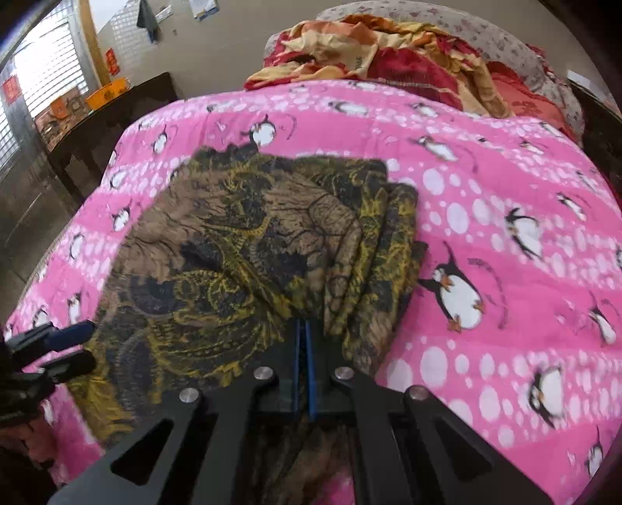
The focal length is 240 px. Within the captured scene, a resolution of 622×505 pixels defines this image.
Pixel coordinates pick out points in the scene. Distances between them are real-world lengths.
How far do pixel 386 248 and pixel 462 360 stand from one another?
0.288ft

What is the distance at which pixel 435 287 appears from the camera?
5.58 inches

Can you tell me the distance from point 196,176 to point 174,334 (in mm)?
151

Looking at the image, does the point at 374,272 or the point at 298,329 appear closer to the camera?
the point at 298,329

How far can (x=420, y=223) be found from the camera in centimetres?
16.3

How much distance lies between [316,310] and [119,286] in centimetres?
16.0

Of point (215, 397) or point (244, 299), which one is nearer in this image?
point (215, 397)

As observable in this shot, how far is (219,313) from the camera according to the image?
0.421 ft

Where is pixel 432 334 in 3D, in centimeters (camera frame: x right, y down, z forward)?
(8.1, 4.3, 12.7)

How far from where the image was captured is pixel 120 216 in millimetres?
262

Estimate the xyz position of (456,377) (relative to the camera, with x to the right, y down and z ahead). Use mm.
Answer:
(92, 67, 108)

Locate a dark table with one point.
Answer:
[109,113]

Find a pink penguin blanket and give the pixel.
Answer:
[505,194]

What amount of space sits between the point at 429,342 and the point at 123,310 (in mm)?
210

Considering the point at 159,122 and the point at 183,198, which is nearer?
the point at 183,198

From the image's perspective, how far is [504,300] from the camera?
12.4 centimetres

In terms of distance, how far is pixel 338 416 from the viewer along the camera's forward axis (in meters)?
0.063

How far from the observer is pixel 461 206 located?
156mm

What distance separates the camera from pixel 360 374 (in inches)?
2.96
